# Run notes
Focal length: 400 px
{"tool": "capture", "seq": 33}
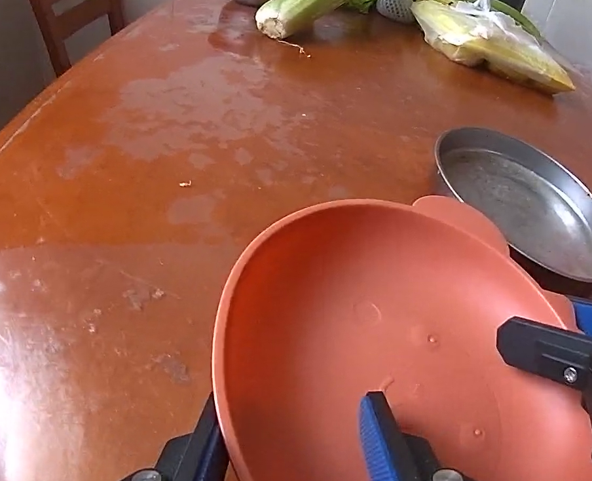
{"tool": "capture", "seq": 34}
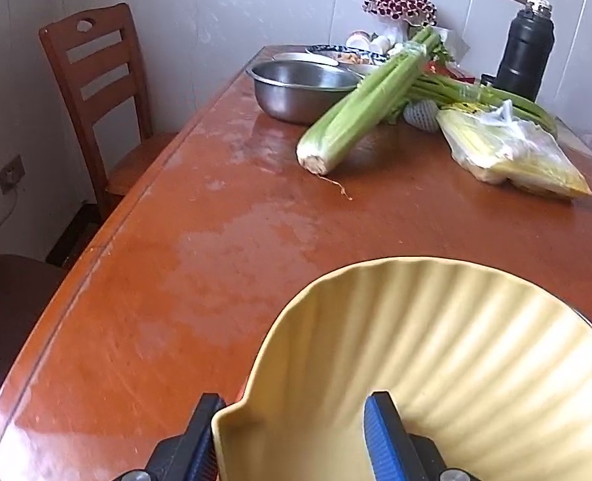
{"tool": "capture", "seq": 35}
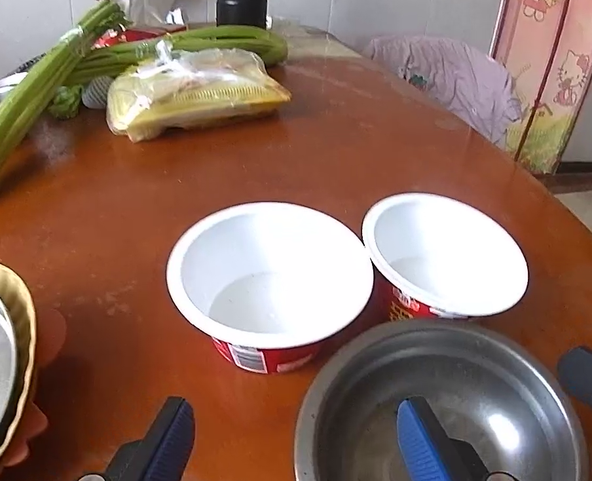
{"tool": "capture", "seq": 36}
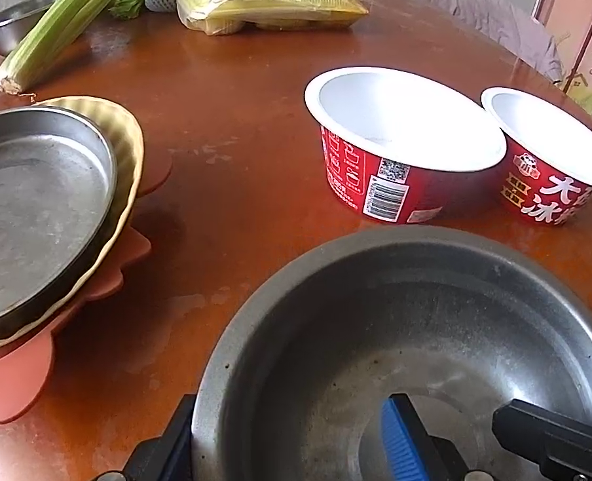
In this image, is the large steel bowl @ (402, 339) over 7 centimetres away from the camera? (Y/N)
Y
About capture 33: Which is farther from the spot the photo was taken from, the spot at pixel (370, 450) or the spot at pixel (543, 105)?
The spot at pixel (543, 105)
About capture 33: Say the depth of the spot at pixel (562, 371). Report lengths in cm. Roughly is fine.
11 centimetres
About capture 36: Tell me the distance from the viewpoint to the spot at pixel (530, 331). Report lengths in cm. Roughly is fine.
13 centimetres
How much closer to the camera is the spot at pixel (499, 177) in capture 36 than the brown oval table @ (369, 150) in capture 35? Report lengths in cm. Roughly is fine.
21 centimetres
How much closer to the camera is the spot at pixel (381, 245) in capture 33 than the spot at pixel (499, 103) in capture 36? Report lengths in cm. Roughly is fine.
8 centimetres
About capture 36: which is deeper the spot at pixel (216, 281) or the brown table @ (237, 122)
The brown table @ (237, 122)
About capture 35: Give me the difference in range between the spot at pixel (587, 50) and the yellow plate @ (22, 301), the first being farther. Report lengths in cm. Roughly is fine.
137 centimetres
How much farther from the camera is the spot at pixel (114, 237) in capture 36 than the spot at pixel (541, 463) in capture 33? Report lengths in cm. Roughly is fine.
4 centimetres
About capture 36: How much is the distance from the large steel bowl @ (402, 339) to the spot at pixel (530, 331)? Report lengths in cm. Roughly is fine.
5 centimetres
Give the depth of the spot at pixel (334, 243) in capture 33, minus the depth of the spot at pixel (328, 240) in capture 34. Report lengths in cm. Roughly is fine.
-18 centimetres
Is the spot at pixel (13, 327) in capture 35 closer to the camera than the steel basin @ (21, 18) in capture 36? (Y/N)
Y
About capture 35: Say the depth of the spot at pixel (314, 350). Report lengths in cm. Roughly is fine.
22 centimetres
